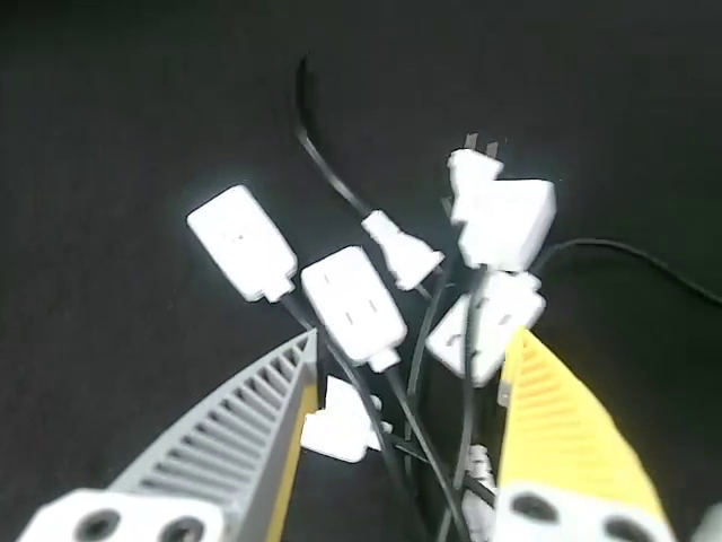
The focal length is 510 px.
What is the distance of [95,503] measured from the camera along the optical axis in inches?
2.88

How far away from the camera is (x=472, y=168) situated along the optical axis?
0.259m

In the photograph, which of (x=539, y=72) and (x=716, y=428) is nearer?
(x=716, y=428)

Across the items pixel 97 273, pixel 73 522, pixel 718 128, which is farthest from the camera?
pixel 718 128

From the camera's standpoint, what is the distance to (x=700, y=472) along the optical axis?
8.85 inches

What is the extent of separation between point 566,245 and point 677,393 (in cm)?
8.4

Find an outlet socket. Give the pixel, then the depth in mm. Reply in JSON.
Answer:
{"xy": [352, 306], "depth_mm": 222}

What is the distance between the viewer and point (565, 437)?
0.301 feet

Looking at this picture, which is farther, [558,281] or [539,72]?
[539,72]

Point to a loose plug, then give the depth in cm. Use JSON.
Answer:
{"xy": [401, 252], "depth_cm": 23.8}

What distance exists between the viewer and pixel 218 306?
9.24 inches

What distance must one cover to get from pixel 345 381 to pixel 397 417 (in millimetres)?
28

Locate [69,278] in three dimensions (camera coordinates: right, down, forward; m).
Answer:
(-0.133, 0.003, 0.234)

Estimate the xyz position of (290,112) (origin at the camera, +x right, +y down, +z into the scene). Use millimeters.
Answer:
(-37, -86, 274)

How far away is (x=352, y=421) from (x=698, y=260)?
0.193 meters

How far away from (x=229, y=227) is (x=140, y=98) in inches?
3.77

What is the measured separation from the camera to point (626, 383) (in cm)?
23.6

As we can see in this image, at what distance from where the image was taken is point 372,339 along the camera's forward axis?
0.713 feet

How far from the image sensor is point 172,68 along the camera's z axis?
10.99 inches
